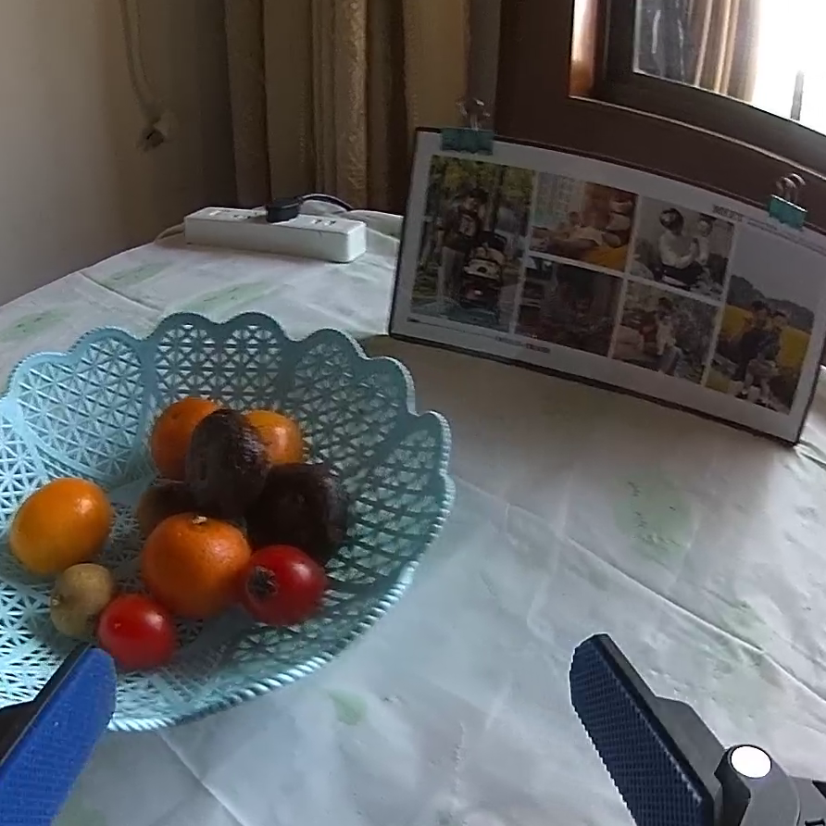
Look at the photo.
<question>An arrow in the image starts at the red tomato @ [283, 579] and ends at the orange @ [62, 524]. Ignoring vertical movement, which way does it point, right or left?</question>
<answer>Left</answer>
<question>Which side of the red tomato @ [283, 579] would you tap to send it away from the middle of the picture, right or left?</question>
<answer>Right</answer>
